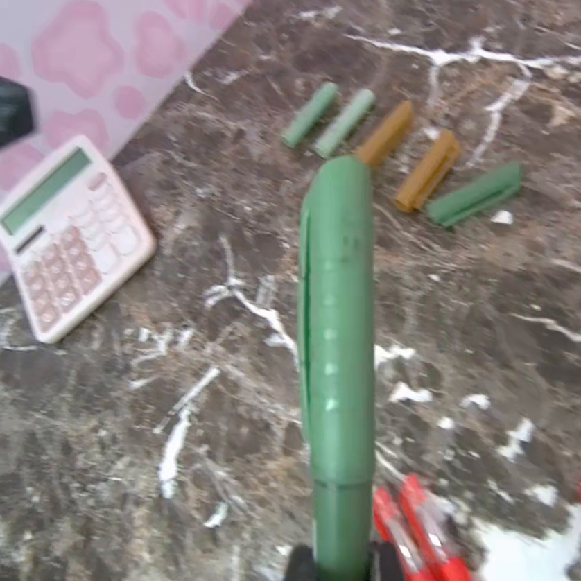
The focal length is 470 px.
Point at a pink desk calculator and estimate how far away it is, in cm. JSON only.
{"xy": [75, 233], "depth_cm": 39.9}
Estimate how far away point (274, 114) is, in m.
0.40
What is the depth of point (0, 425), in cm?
36.6
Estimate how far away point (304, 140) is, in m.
0.37
